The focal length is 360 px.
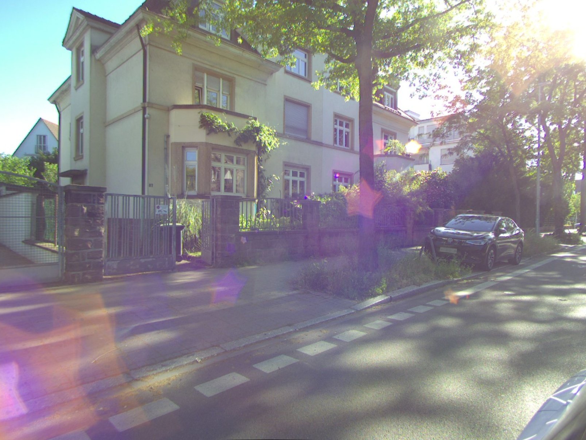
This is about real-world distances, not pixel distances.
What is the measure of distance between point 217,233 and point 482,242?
756cm

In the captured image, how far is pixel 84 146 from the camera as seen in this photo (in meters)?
15.6

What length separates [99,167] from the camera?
50.8 ft

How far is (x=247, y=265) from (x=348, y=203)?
5.07 metres

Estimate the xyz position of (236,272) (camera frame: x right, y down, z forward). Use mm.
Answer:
(-1301, 1159, 8228)

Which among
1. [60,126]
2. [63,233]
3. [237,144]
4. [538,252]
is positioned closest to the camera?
[63,233]

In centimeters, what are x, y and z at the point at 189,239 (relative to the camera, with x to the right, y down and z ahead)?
(-336, 60, 1157)

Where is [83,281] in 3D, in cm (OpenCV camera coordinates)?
(-401, 113, 673)

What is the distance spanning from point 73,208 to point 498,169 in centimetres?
2916

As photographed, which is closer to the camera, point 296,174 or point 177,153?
point 177,153

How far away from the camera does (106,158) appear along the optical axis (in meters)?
15.6

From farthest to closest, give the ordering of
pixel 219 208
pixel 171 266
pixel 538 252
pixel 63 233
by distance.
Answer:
pixel 538 252, pixel 219 208, pixel 171 266, pixel 63 233

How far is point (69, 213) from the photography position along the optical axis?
6631 millimetres

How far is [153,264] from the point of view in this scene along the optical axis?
7.97m

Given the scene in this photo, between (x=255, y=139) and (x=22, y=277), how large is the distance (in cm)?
986

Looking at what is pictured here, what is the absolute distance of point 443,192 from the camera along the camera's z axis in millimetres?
24027

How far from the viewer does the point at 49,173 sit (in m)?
23.7

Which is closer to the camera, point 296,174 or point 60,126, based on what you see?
point 296,174

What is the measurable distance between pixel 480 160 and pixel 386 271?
2456cm

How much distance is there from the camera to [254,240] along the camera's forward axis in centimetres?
992

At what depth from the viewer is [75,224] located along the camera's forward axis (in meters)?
6.65

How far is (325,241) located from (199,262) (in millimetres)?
4363

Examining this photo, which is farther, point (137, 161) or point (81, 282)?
point (137, 161)
